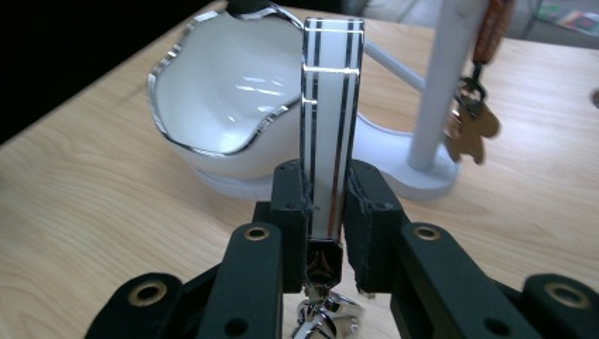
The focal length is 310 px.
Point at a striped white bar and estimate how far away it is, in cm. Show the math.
Pixel: (321, 144)
Endpoints: (327, 237), (334, 20)
Span in pixels = √((334 - 327)² + (237 - 20)²) = 217 px
True span ≈ 6.1 cm
Distance = focal length · true span / span in pixels = 310 · 6.1 / 217 = 8.7 cm
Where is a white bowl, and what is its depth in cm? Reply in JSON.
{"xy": [225, 92], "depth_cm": 27.9}
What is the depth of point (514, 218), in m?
0.215
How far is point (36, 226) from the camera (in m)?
0.265
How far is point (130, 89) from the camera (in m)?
0.387
